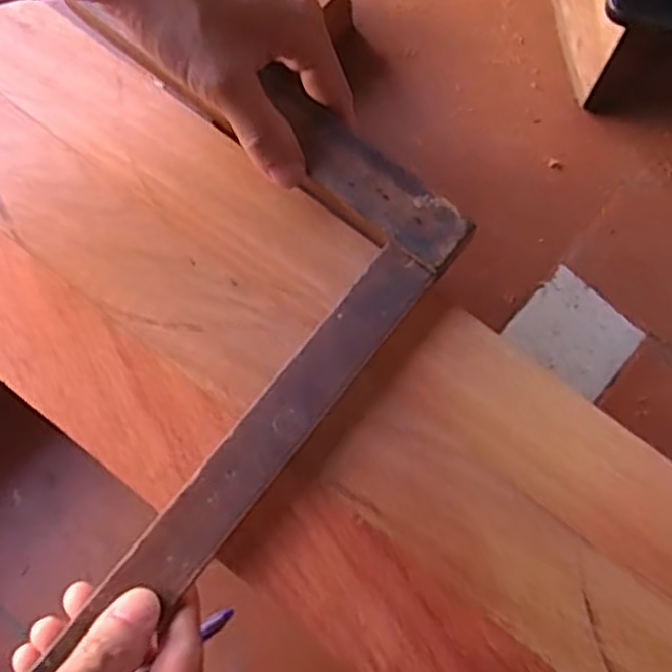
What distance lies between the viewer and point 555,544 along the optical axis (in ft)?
1.141

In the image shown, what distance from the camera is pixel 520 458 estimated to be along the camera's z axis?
1.172 ft

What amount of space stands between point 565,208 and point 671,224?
7.3cm

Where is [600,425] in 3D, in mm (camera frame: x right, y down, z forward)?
(128, 43, 358)

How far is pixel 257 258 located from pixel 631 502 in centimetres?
21.5

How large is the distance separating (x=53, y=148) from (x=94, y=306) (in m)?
0.089

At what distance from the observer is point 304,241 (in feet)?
1.250

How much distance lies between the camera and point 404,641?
344 mm

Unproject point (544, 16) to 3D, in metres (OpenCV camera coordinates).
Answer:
(0.151, -0.231, 0.520)

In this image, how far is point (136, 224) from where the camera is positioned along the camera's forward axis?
0.385m

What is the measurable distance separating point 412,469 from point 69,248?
0.202m

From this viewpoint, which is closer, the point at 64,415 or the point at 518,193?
the point at 64,415

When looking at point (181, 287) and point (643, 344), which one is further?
point (643, 344)

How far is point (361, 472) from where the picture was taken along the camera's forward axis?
0.355 m

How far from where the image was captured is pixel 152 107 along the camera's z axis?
399mm

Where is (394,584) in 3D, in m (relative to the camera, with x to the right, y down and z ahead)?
(0.027, 0.113, 0.349)

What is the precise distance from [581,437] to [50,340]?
262 millimetres

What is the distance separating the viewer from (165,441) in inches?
14.42

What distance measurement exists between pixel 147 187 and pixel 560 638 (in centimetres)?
29.4

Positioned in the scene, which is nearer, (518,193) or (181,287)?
(181,287)

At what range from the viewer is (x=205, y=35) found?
12.45 inches
